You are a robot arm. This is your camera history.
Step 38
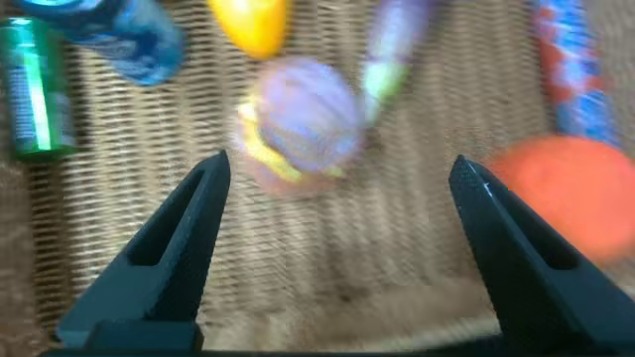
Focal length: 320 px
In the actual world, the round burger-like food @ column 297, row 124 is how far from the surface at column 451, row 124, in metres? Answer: 0.126
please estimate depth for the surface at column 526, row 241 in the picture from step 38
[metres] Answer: 0.084
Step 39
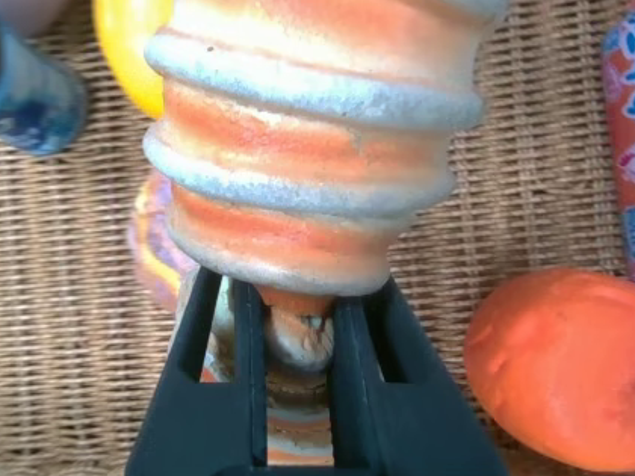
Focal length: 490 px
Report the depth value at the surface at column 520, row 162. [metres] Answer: 0.248
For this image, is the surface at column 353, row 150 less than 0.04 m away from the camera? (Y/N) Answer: N
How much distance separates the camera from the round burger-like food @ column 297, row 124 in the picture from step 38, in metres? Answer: 0.160
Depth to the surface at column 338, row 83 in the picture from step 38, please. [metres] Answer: 0.167
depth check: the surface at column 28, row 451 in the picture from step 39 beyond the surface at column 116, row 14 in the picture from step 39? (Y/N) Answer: Y
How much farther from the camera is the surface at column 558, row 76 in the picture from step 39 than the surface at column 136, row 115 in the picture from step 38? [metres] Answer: 0.041
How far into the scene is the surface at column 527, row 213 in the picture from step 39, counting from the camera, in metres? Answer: 0.246
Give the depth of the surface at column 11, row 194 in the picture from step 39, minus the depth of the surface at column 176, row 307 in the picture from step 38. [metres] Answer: 0.152
